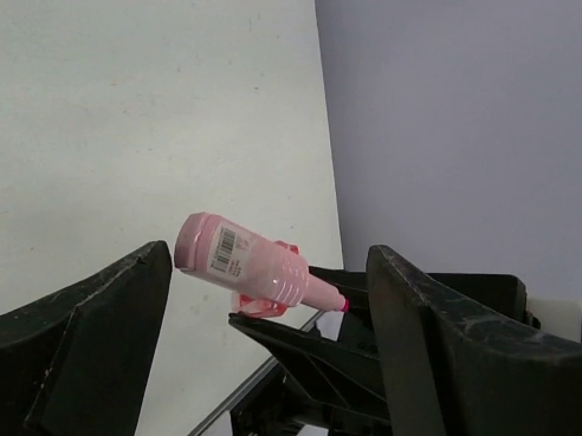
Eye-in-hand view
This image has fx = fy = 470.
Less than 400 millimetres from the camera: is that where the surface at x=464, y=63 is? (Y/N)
N
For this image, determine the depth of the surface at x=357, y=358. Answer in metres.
0.206 metres or so.
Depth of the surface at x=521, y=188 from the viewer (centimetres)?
The surface at x=521, y=188 sits about 64.8 centimetres away.
